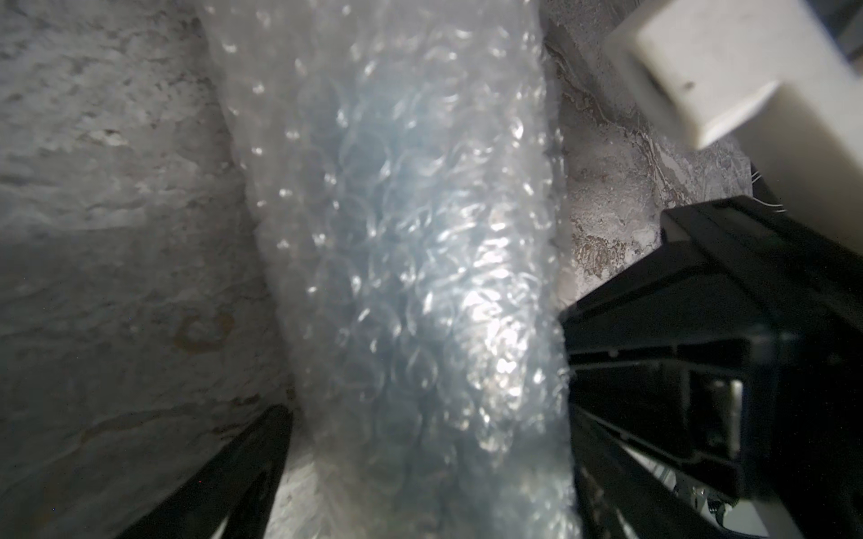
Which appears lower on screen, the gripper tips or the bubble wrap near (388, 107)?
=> The gripper tips.
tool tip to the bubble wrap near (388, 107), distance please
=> 8.6 cm.
